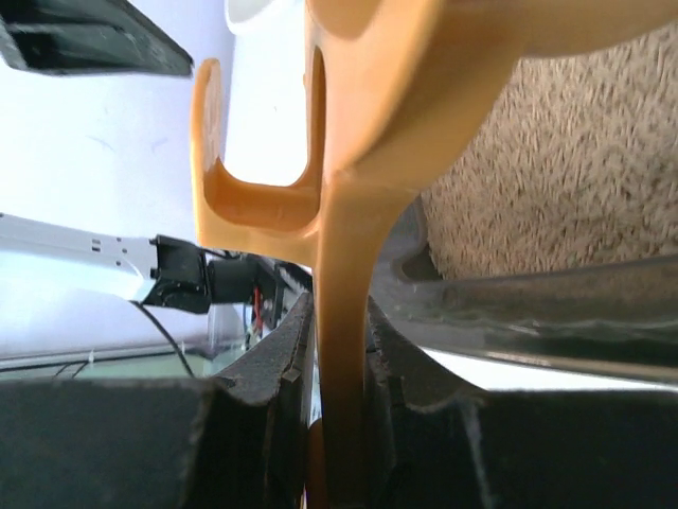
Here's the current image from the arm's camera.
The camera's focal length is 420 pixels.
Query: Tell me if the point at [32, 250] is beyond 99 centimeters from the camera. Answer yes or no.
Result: no
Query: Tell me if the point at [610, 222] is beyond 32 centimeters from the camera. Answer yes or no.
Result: no
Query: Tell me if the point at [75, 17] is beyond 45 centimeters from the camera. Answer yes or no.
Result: no
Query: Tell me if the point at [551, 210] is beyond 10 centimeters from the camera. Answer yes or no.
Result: yes
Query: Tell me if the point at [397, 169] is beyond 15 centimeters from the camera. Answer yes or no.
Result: no
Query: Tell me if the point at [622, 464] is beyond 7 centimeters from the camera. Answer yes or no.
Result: no
